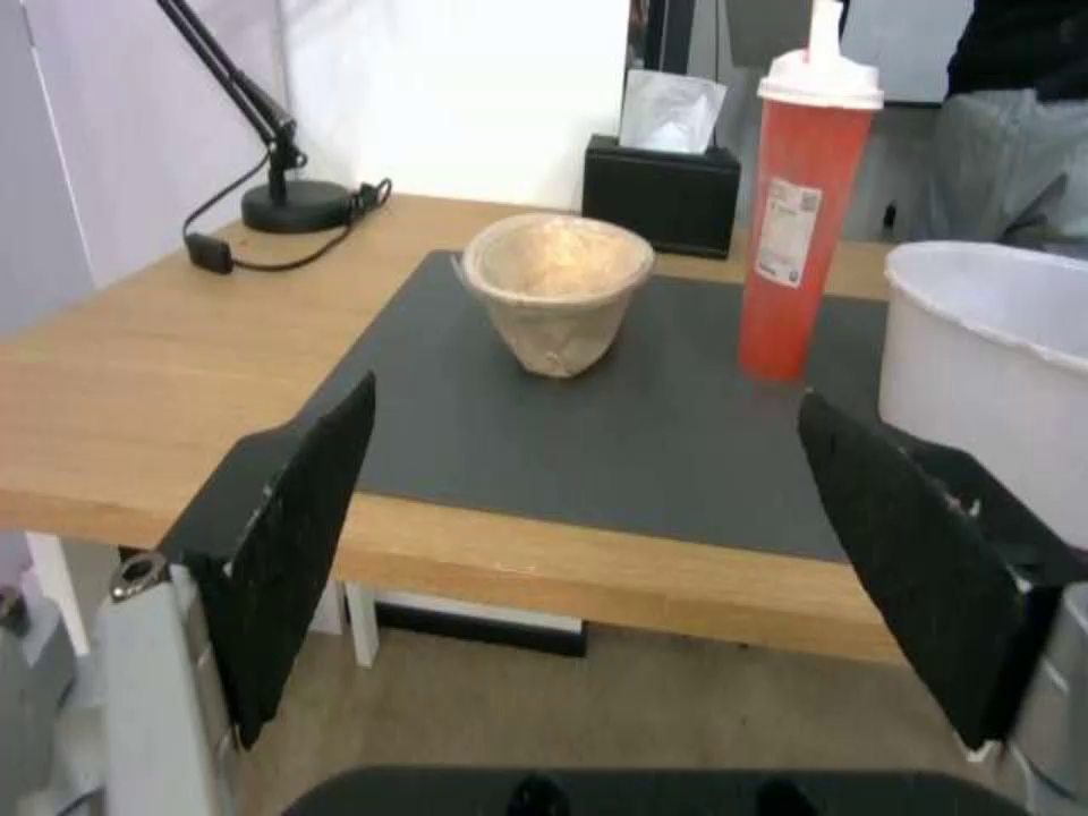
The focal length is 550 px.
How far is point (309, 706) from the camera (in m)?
1.155
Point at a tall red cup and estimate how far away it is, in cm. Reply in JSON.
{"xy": [822, 98], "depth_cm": 37.5}
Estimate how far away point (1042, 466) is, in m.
0.307
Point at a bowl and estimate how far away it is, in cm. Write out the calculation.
Location: (545, 315)
Edge pixels: (470, 242), (620, 323)
Apparent size = √((620 − 470)² + (323 − 242)²) = 170 px
Actual size ≈ 13.2 cm
Depth = focal length × actual size ÷ apparent size = 550 × 13.2 ÷ 170 = 42.7 cm
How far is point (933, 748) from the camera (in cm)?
115.0
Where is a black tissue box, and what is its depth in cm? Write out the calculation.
Location: (674, 200)
Edge pixels: (584, 188), (734, 203)
Apparent size = √((734 − 584)² + (203 − 188)²) = 151 px
Actual size ≈ 19.4 cm
Depth = focal length × actual size ÷ apparent size = 550 × 19.4 ÷ 151 = 70.7 cm
